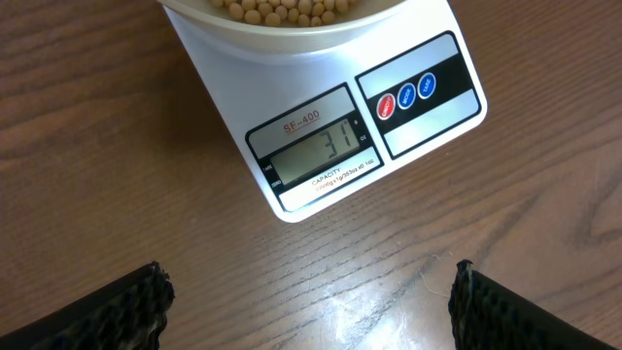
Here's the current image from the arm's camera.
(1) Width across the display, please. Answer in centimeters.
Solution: 1.9 centimeters
